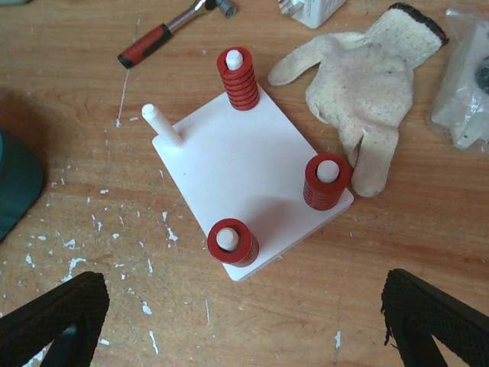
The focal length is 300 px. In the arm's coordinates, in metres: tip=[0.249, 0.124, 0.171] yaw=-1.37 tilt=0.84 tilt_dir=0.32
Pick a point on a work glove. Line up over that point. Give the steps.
Work glove: pixel (359, 93)
Going straight down, the gripper lands at: (275, 291)
Error right in the image ≈ 0.082 m
Error up in the image ≈ 0.161 m
Image right, in the arm's axes = (cos(yaw), sin(yaw)) = (cos(-1.37), sin(-1.37)) = (0.199, -0.980)
Image up, in the arm's axes = (-sin(yaw), cos(yaw)) = (0.980, 0.199)
Move = error right * image right + error up * image up = 0.082 * (0.199, -0.980) + 0.161 * (0.980, 0.199) = (0.174, -0.048) m
Goal = tip + move = (0.249, 0.124) + (0.174, -0.048) = (0.423, 0.076) m
Distance to move = sqrt(0.174^2 + (-0.048)^2) = 0.180 m
Lined up before moving (within 0.02 m)? 0.180 >= 0.02, so no
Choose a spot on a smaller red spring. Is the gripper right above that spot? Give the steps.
Smaller red spring: pixel (245, 254)
Going straight down, the gripper lands at: (275, 291)
Error right in the image ≈ -0.014 m
Error up in the image ≈ 0.022 m
Image right, in the arm's axes = (cos(yaw), sin(yaw)) = (cos(-1.37), sin(-1.37)) = (0.199, -0.980)
Image up, in the arm's axes = (-sin(yaw), cos(yaw)) = (0.980, 0.199)
Move = error right * image right + error up * image up = -0.014 * (0.199, -0.980) + 0.022 * (0.980, 0.199) = (0.019, 0.018) m
Goal = tip + move = (0.249, 0.124) + (0.019, 0.018) = (0.268, 0.142) m
Distance to move = sqrt(0.019^2 + 0.018^2) = 0.026 m
Lined up (within 0.02 m)? 0.026 >= 0.02, so no
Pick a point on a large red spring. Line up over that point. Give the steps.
Large red spring: pixel (240, 80)
Going straight down, the gripper lands at: (275, 291)
Error right in the image ≈ -0.019 m
Error up in the image ≈ 0.164 m
Image right, in the arm's axes = (cos(yaw), sin(yaw)) = (cos(-1.37), sin(-1.37)) = (0.199, -0.980)
Image up, in the arm's axes = (-sin(yaw), cos(yaw)) = (0.980, 0.199)
Move = error right * image right + error up * image up = -0.019 * (0.199, -0.980) + 0.164 * (0.980, 0.199) = (0.157, 0.051) m
Goal = tip + move = (0.249, 0.124) + (0.157, 0.051) = (0.406, 0.175) m
Distance to move = sqrt(0.157^2 + 0.051^2) = 0.165 m
Lined up before moving (within 0.02 m)? 0.165 >= 0.02, so no
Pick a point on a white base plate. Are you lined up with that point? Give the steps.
White base plate: pixel (238, 166)
Going straight down, the gripper lands at: (275, 291)
Error right in the image ≈ -0.027 m
Error up in the image ≈ 0.107 m
Image right, in the arm's axes = (cos(yaw), sin(yaw)) = (cos(-1.37), sin(-1.37)) = (0.199, -0.980)
Image up, in the arm's axes = (-sin(yaw), cos(yaw)) = (0.980, 0.199)
Move = error right * image right + error up * image up = -0.027 * (0.199, -0.980) + 0.107 * (0.980, 0.199) = (0.099, 0.048) m
Goal = tip + move = (0.249, 0.124) + (0.099, 0.048) = (0.348, 0.172) m
Distance to move = sqrt(0.099^2 + 0.048^2) = 0.110 m
Lined up (within 0.02 m)? 0.110 >= 0.02, so no
